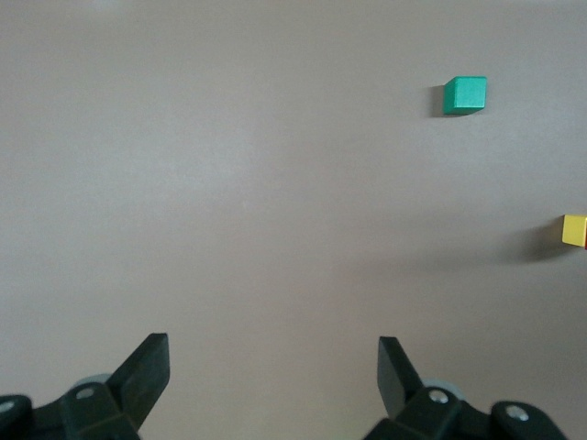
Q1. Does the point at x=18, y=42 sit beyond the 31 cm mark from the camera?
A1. yes

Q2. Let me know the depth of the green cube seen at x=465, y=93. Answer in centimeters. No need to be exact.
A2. About 56 cm.

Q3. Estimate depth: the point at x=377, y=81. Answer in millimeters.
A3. 607 mm or so.

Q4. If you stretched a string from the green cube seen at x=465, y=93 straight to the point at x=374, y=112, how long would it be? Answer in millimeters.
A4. Around 144 mm, point to point.

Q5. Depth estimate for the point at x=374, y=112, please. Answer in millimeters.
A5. It's about 612 mm away.

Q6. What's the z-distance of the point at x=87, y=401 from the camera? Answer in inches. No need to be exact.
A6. 4 in.

